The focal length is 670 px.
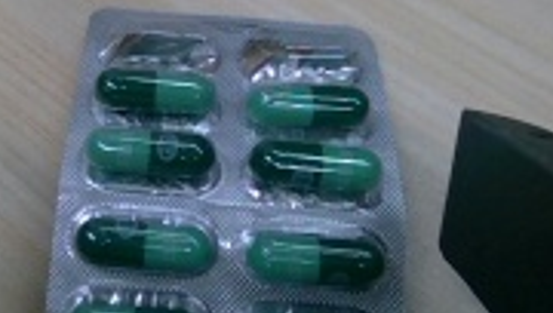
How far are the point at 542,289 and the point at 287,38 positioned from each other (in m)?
0.064

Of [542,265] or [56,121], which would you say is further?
[56,121]

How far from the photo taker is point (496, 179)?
0.092 meters

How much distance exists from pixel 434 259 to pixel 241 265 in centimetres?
3.6

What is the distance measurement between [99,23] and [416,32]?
0.063 m

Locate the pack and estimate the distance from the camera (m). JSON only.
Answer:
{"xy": [225, 234], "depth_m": 0.106}

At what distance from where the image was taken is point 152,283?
4.01 inches

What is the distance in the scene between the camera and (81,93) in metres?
0.111

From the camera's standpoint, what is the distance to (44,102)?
119 mm

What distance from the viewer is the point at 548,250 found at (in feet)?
0.276

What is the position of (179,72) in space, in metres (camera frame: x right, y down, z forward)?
(-0.017, -0.015, 0.115)

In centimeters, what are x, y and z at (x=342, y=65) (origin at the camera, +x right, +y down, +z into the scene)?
(1.1, -1.7, 12.6)

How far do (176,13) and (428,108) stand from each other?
5.1cm

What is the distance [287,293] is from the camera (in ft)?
0.348

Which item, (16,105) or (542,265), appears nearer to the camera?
(542,265)

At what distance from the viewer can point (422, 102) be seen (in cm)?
13.4

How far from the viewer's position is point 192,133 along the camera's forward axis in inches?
4.32
